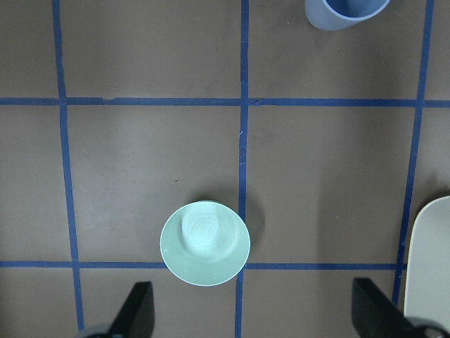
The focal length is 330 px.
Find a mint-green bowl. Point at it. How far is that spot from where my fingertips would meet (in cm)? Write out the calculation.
Where the fingertips would meet: pixel (250, 286), depth ~ 16.0 cm
Mint-green bowl: pixel (205, 237), depth ~ 47.7 cm
Ahead = object depth - fingertip depth = 47.7 - 16.0 = 31.7 cm
Right of the fingertips ~ -4.2 cm
Down from the fingertips ~ 4.2 cm
Distance = sqrt(ahead**2 + right**2 + down**2) = sqrt(31.7**2 + (-4.2)**2 + 4.2**2) = 32.3 cm
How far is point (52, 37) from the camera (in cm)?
42.5
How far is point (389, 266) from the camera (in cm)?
48.6
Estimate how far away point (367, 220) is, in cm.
47.2
